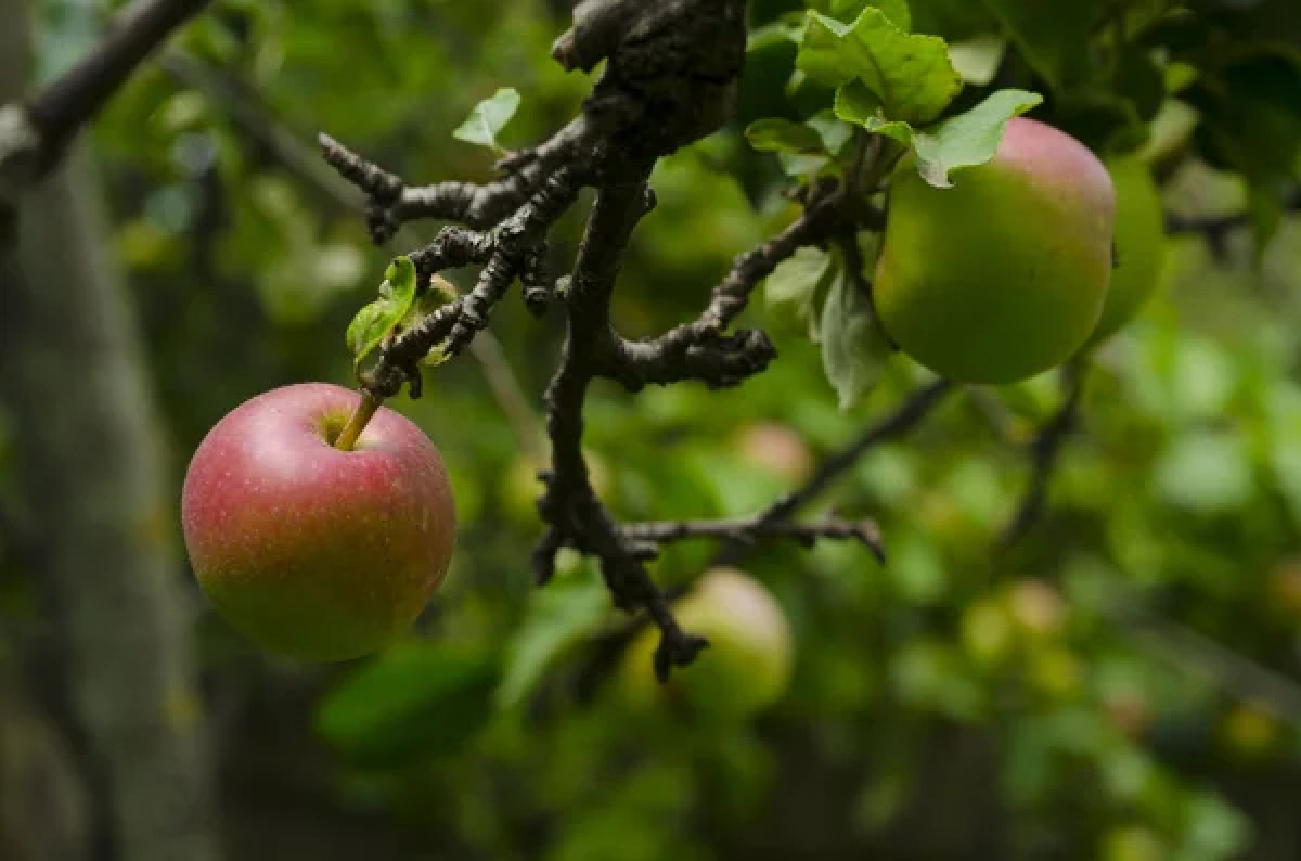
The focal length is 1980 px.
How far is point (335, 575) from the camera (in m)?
0.423
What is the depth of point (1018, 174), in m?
0.454
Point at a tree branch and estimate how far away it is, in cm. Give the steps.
Location: (760, 532)
Edge pixels: (623, 530), (879, 534)
Apparent size = √((879 − 623)² + (534 − 530)²) = 256 px
True size ≈ 6.8 cm
Depth = focal length × true size / apparent size = 1980 × 6.8 / 256 = 52.6 cm
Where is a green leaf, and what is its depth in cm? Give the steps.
Location: (408, 705)
Edge pixels: (319, 734), (495, 677)
Apparent size = √((495 − 319)² + (734 − 677)²) = 185 px
True size ≈ 6.4 cm
Depth = focal length × true size / apparent size = 1980 × 6.4 / 185 = 68.5 cm
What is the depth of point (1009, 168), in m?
0.454
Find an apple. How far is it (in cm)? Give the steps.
Location: (317, 523)
Edge pixels: (211, 430), (419, 614)
Apparent size = √((419 − 211)² + (614 − 430)²) = 278 px
True size ≈ 6.0 cm
Depth = focal length × true size / apparent size = 1980 × 6.0 / 278 = 42.7 cm
